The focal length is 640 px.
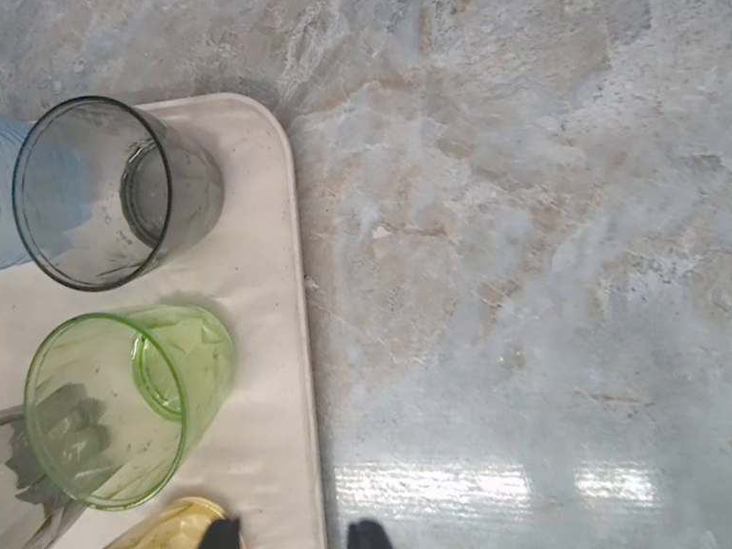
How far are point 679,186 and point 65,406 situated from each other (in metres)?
0.284

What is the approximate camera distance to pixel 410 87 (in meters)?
0.302

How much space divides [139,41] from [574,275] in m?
0.243

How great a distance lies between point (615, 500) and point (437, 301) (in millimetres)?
110

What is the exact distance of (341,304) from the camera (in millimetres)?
320

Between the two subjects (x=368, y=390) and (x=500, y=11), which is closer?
(x=500, y=11)

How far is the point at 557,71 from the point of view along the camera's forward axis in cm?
29.1

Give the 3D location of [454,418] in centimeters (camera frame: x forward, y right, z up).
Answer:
(31.7, 3.9, -6.1)

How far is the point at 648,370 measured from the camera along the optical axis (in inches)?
11.81

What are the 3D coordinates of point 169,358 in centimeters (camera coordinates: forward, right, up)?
(25.3, -7.9, -3.0)

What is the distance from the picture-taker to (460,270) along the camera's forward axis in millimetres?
308

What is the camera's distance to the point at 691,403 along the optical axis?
298 mm

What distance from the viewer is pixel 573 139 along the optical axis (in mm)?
293

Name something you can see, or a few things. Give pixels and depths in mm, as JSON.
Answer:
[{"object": "cream tray", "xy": [280, 331], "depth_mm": 324}]

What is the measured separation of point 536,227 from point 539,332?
0.044 meters

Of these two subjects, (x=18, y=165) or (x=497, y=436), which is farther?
(x=497, y=436)

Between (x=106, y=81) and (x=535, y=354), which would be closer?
(x=535, y=354)

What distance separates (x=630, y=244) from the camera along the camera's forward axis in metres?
0.295
